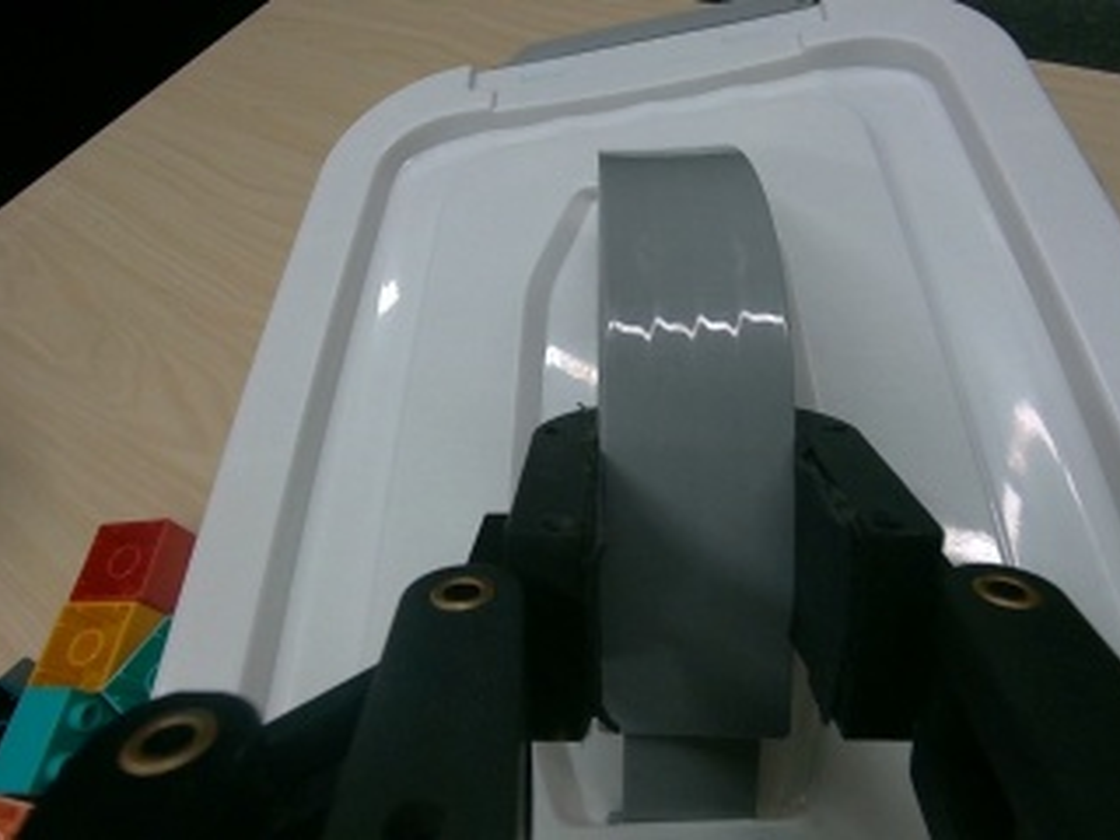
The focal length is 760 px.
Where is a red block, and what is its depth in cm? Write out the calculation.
Location: (134, 565)
Edges: (129, 600), (138, 523)
Size in pixels = sqrt((138 - 129)**2 + (600 - 523)**2) = 78 px
Real size ~ 2.9 cm
Distance from the camera = focal length * real size / size in pixels = 760 * 2.9 / 78 = 28.3 cm
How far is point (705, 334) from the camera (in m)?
0.095
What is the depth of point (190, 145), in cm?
47.4
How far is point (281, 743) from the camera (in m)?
0.062
